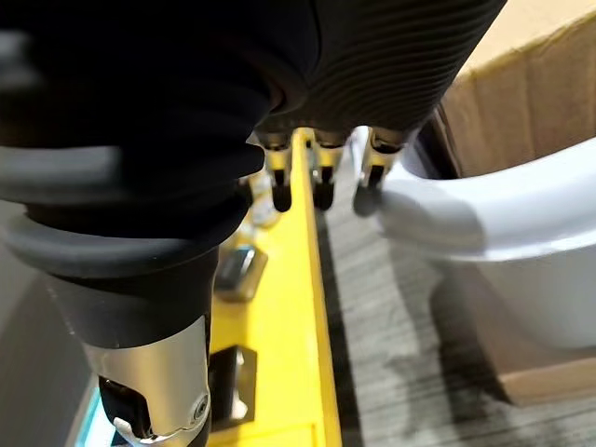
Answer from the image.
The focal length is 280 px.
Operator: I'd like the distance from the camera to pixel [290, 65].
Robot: 5.2 cm
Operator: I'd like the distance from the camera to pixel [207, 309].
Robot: 6.7 cm
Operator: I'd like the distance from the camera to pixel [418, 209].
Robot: 12.5 cm
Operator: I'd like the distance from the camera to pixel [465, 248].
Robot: 12.0 cm
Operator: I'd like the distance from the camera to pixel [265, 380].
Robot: 45.5 cm
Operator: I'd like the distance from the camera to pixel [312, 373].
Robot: 41.4 cm
